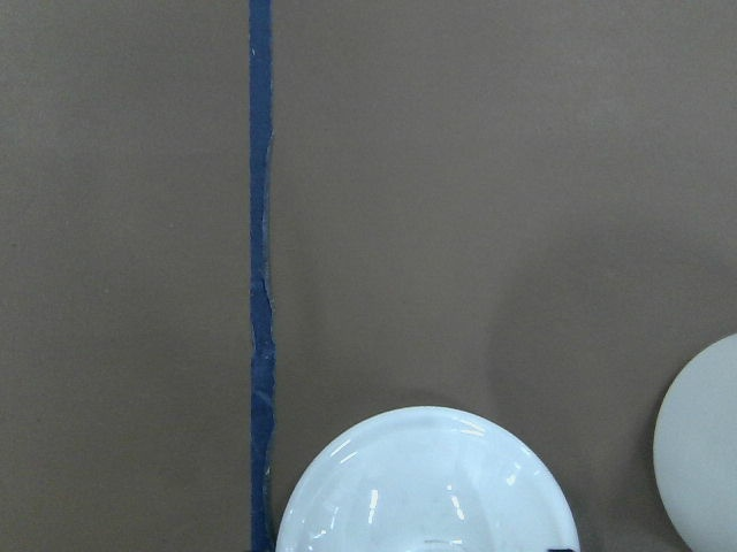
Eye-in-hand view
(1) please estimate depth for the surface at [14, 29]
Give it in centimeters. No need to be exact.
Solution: 23 cm
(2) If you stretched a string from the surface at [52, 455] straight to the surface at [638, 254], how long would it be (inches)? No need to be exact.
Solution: 10 in
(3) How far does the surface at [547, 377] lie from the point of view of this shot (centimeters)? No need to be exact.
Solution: 21 cm
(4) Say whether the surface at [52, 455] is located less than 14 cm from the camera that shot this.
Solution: no
